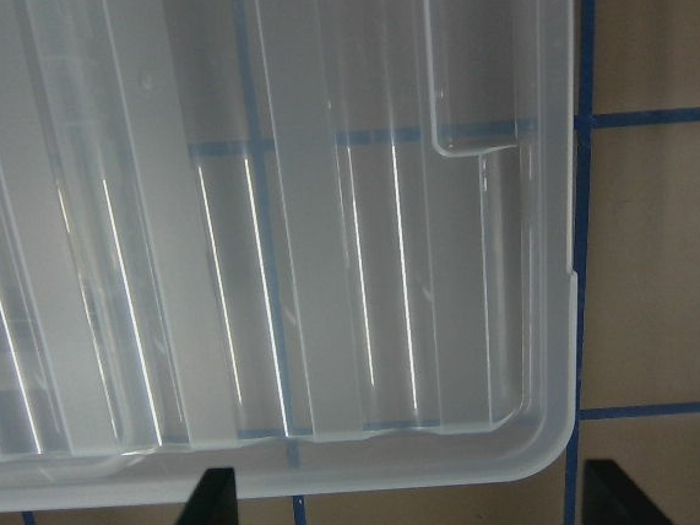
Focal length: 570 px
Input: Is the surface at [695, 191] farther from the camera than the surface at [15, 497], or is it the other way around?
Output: The surface at [695, 191].
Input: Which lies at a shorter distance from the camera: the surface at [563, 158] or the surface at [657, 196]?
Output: The surface at [563, 158].
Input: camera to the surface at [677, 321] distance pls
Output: 44.5 cm.
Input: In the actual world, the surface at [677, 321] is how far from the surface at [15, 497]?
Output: 46.3 cm.
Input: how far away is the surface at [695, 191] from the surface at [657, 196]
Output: 2.8 cm.
